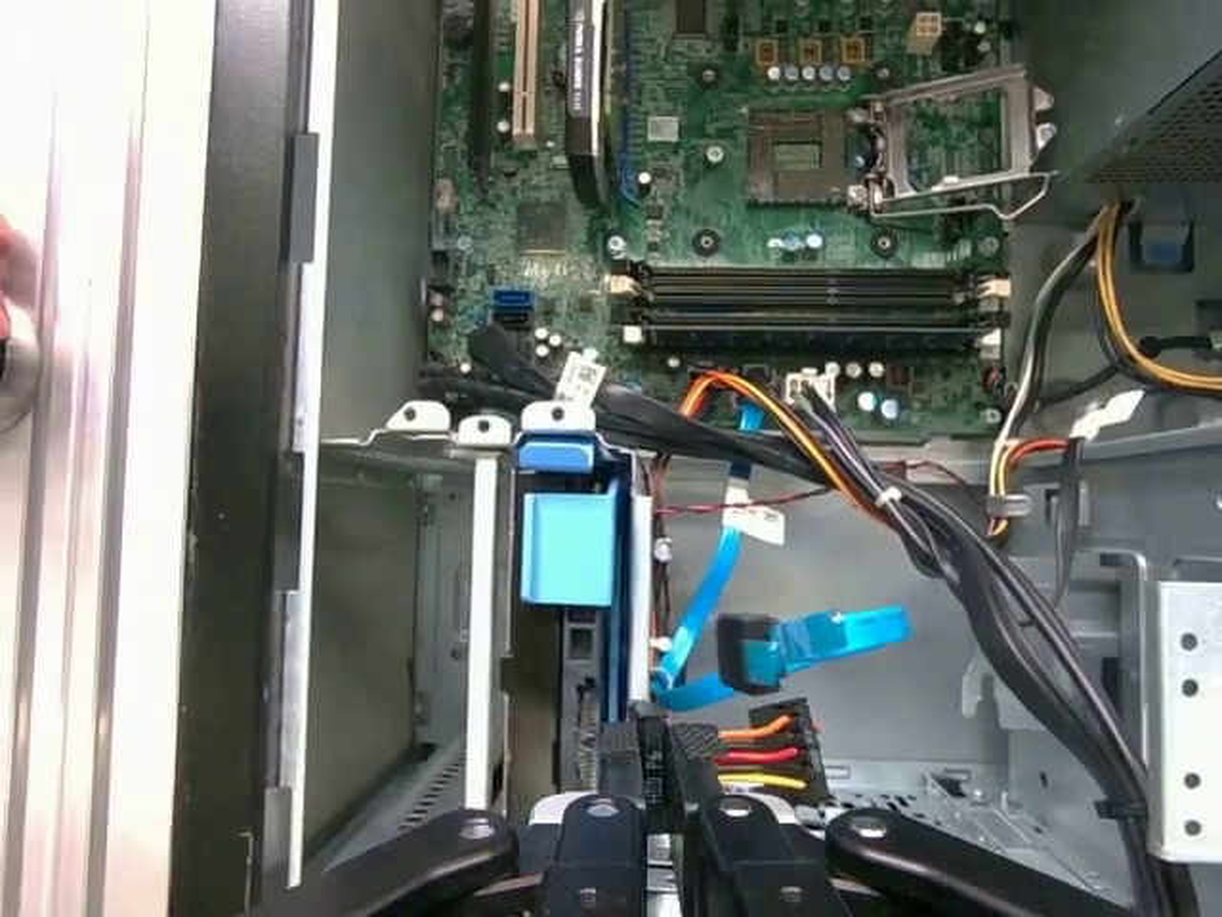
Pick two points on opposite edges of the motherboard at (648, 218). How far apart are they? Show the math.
Physical span: about 24.1 cm
Edge pixels: (435, 217), (1002, 221)
Span in pixels = sqrt((1002 - 435)^2 + (221 - 217)^2) = 567 px
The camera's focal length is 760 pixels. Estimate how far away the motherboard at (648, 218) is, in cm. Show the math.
Distance = focal length * physical span / span in pixels = 760 * 24.1 / 567 = 32.3 cm
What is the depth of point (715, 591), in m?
0.26
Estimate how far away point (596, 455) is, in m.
0.18
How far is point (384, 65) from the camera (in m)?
0.27
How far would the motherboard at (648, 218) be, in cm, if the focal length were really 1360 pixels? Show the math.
Distance = focal length * physical span / span in pixels = 1360 * 24.1 / 567 = 57.8 cm
